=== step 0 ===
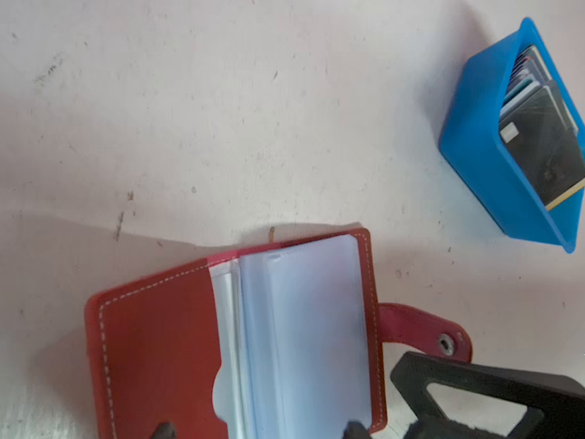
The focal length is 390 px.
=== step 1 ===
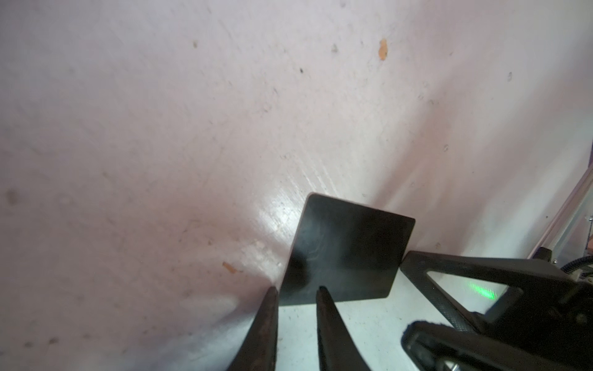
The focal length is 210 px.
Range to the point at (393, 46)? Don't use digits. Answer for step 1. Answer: nine centimetres
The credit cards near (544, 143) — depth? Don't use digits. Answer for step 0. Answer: twenty-six centimetres
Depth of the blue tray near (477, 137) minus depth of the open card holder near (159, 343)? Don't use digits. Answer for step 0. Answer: eleven centimetres
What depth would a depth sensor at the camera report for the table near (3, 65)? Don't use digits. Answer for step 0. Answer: twelve centimetres
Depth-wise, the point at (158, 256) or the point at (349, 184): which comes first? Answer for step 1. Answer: the point at (158, 256)
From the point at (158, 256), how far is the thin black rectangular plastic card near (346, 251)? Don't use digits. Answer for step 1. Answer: eight centimetres
